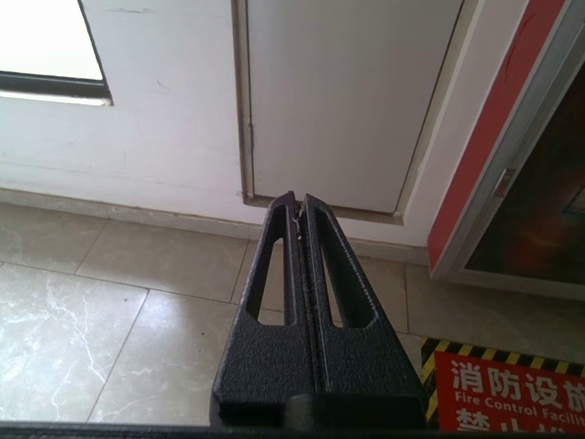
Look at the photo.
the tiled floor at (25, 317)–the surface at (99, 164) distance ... 0.57 metres
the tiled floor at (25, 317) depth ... 1.25 metres
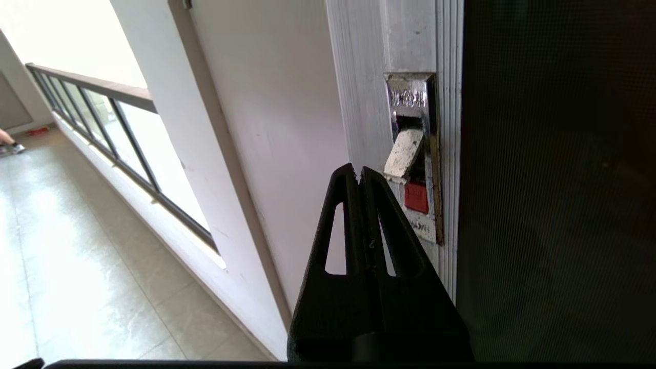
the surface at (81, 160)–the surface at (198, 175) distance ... 4.50 metres
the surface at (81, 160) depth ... 4.51 metres
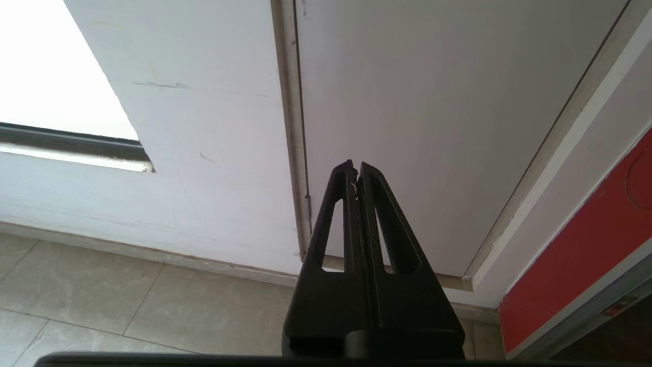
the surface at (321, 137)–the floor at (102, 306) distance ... 1.06 metres
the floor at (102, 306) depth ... 1.19 metres
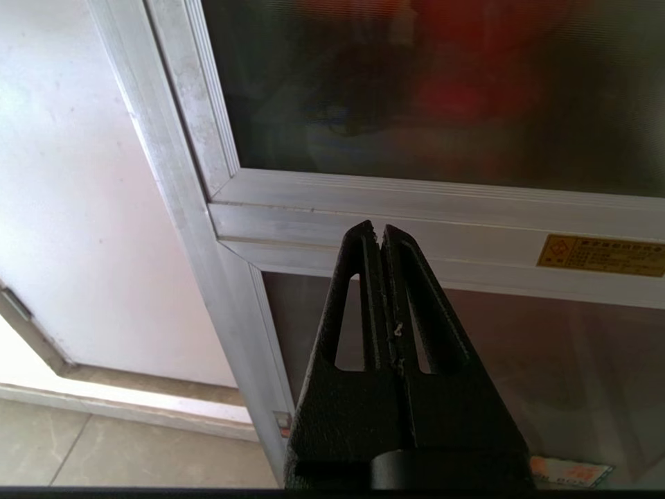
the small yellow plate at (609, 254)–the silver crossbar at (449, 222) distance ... 0.12 metres
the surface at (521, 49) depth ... 0.26 metres
